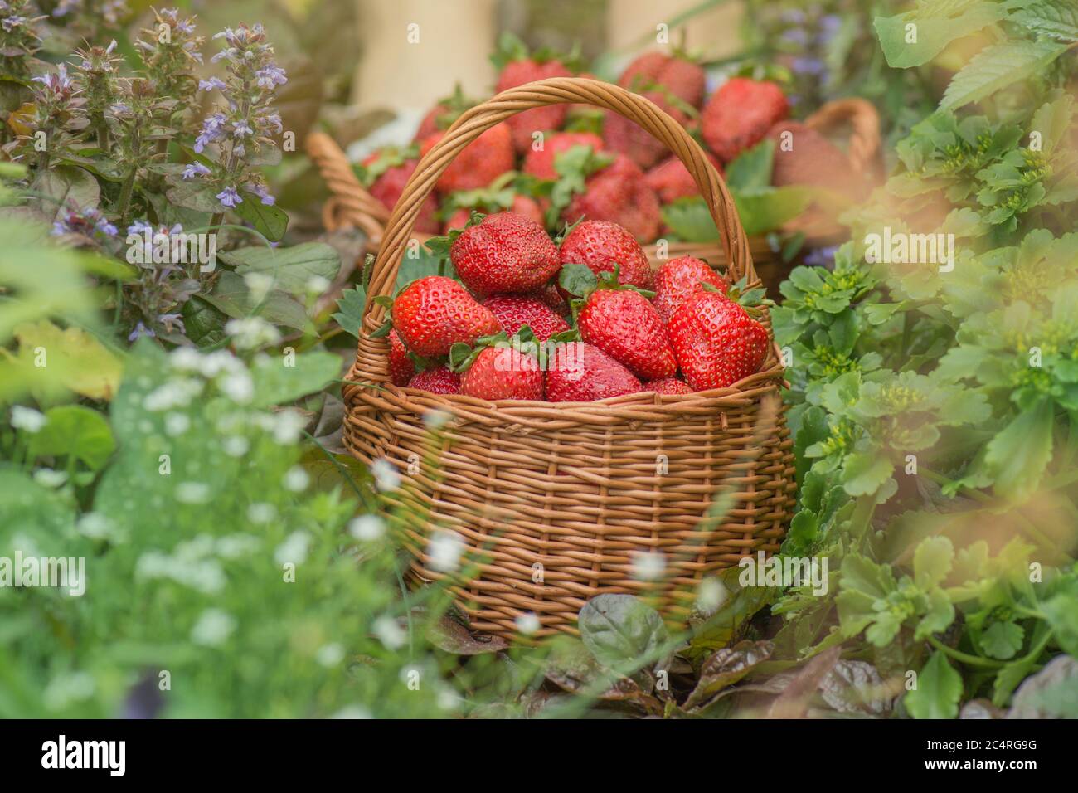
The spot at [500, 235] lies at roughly 546 mm from the camera.
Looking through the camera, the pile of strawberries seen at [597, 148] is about 735 mm away.
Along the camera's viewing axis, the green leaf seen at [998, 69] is 516 mm out.
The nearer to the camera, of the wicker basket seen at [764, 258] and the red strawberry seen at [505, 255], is the red strawberry.
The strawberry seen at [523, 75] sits 757 mm from the camera.
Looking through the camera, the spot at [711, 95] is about 784 mm away.
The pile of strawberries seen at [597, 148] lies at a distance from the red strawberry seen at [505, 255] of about 207 mm.
